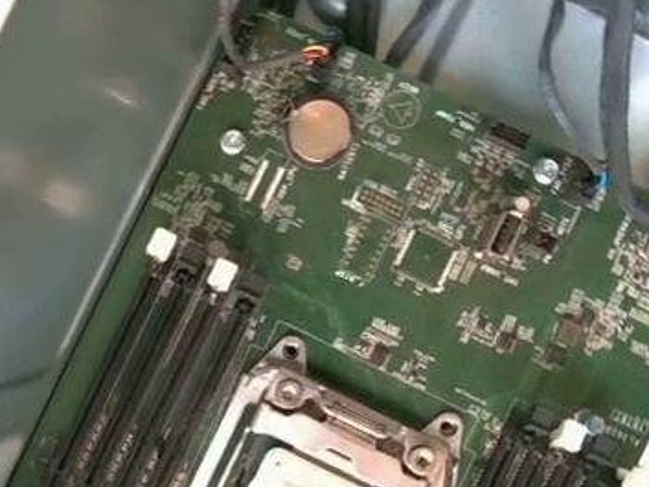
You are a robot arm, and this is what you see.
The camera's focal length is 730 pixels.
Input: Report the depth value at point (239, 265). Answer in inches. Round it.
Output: 9
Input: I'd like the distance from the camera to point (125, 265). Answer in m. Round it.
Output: 0.23
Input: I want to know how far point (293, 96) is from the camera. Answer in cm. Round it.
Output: 24
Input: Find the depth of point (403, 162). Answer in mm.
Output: 241
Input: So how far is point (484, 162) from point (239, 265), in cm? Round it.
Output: 9
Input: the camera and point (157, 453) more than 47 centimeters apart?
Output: no
